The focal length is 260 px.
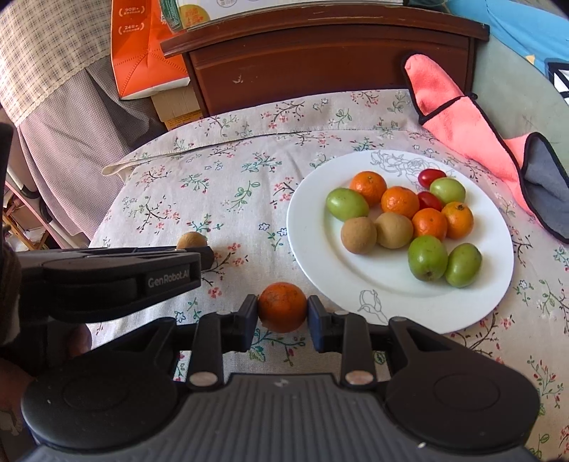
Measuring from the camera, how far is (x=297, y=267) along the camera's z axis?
0.21 m

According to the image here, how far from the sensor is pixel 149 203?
0.31 metres

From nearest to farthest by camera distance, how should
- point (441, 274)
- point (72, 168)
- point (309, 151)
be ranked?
point (441, 274), point (309, 151), point (72, 168)

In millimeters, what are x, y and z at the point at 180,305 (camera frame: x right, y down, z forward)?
(-84, 56, 206)

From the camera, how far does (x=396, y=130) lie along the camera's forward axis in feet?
1.11

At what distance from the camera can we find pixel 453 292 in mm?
162

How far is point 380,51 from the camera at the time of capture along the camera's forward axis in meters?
0.30

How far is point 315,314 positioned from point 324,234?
11.6 centimetres

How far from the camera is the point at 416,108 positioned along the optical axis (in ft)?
1.06

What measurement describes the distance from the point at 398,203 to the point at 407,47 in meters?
0.28

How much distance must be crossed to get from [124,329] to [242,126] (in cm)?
30.8

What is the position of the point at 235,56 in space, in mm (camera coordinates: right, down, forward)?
(-65, -265, 315)

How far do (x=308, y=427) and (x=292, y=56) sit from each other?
40.4cm

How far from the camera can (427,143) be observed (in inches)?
12.19

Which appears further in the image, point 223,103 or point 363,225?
point 223,103

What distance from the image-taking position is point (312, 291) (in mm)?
192

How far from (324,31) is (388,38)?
9.6 cm

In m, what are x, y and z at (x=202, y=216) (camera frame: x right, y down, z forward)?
(-0.083, -0.023, 0.272)

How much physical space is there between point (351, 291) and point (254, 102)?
33.2cm

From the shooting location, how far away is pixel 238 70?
33.3cm

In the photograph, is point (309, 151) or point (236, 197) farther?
point (309, 151)

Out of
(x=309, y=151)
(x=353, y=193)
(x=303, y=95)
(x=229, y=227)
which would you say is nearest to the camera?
(x=353, y=193)

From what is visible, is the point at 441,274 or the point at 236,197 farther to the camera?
the point at 236,197
